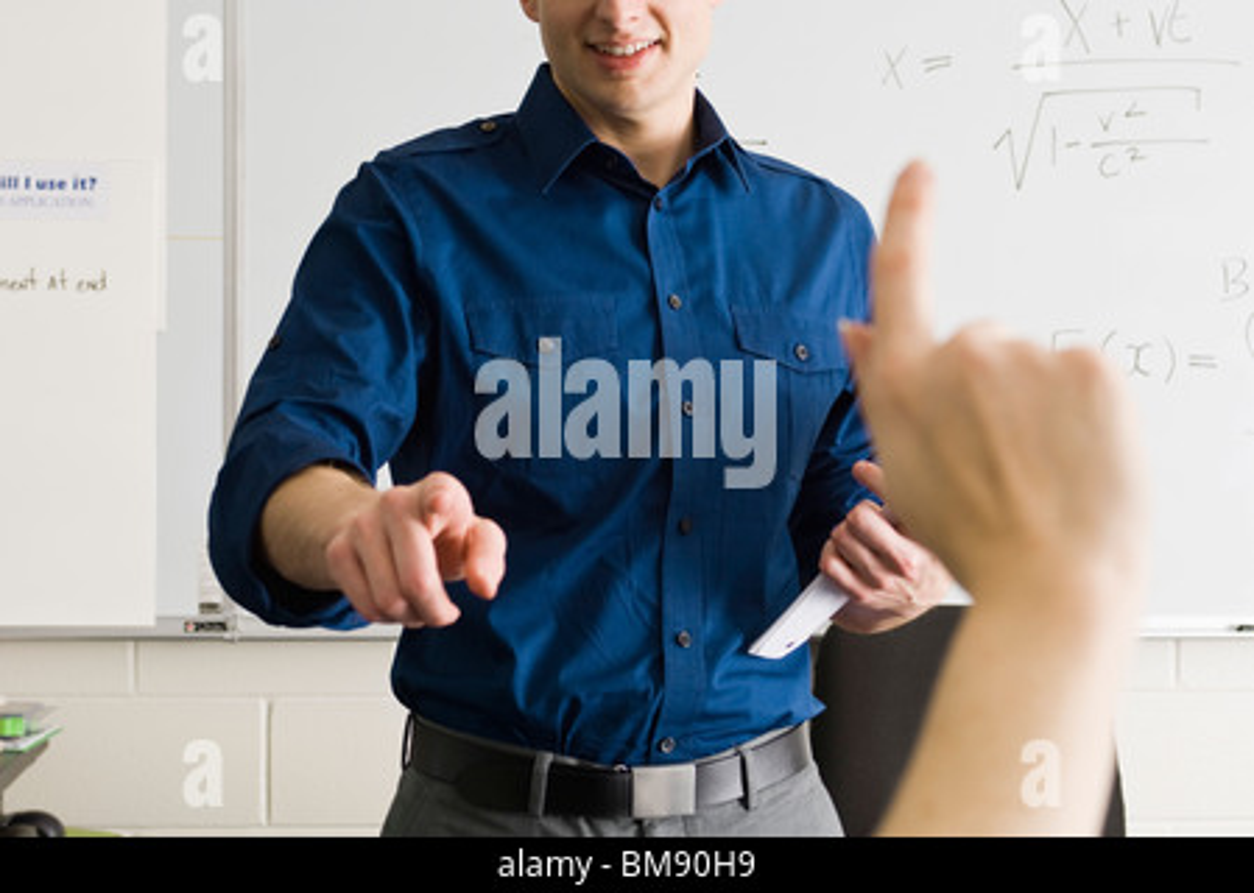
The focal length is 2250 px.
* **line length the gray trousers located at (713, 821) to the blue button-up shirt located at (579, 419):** 1 ft.
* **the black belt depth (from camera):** 6 ft.
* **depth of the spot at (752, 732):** 6 ft.
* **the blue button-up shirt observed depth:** 6 ft.
